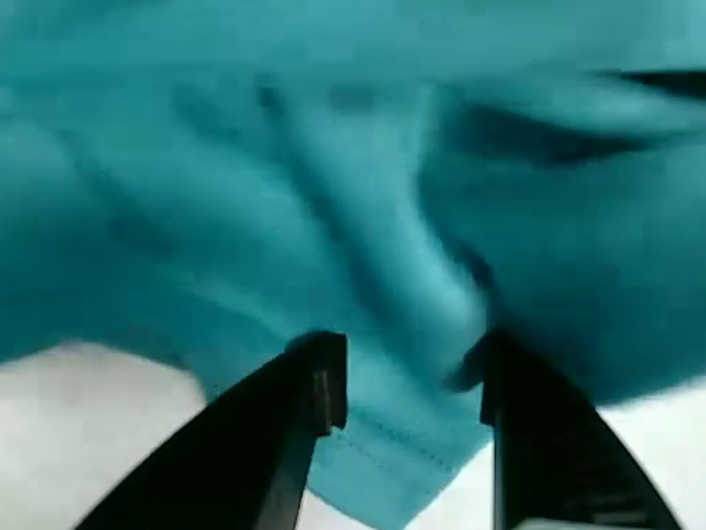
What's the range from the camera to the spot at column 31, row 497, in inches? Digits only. 5.7
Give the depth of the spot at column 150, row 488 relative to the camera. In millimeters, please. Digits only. 88
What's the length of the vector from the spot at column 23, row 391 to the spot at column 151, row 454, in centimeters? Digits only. 4.8
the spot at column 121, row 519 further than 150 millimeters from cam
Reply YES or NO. NO
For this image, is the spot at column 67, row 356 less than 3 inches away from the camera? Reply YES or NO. NO
